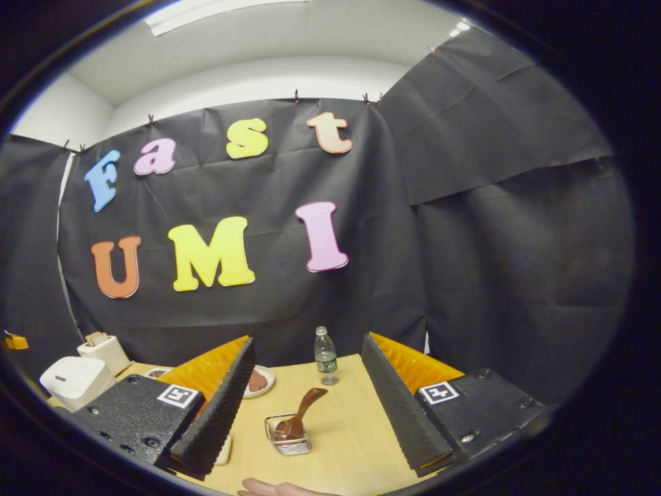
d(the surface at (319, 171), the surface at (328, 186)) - 9.3 cm
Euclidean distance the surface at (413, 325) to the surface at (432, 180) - 75.4 cm
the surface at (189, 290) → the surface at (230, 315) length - 21.0 cm
